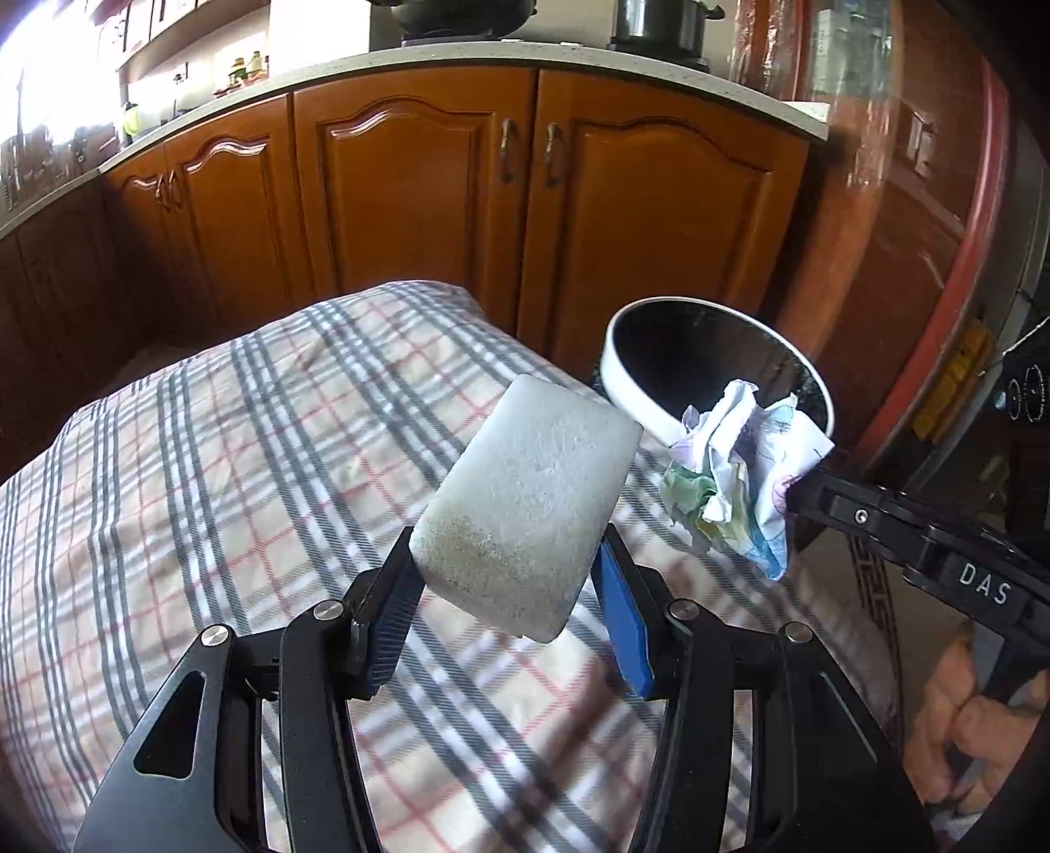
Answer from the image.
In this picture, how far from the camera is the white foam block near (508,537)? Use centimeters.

About 10.4 centimeters.

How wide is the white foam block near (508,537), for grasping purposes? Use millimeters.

About 46 millimeters.

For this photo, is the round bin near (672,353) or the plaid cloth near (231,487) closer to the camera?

The plaid cloth.

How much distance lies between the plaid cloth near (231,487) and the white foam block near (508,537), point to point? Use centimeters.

About 19.4 centimeters.

